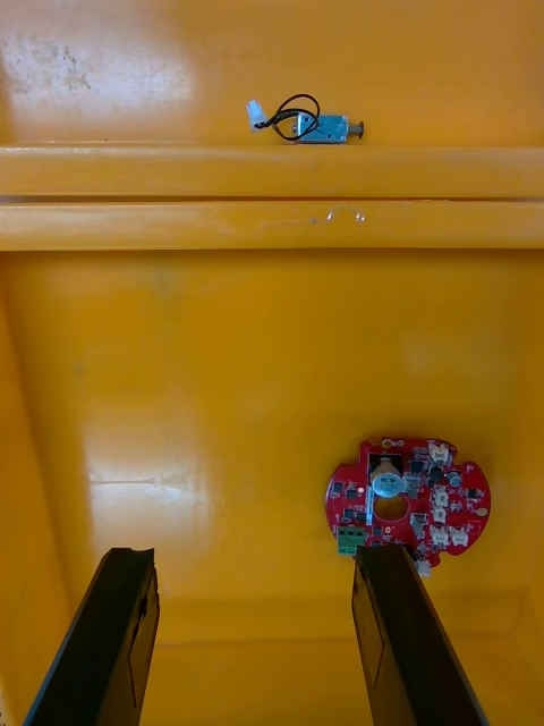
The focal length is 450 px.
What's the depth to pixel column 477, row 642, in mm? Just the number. 298
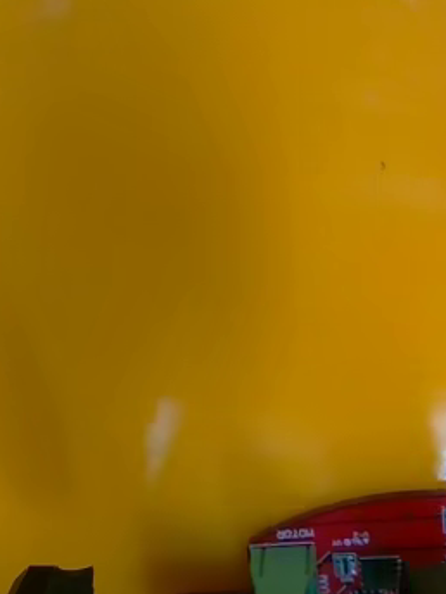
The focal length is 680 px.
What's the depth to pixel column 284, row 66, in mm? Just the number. 78
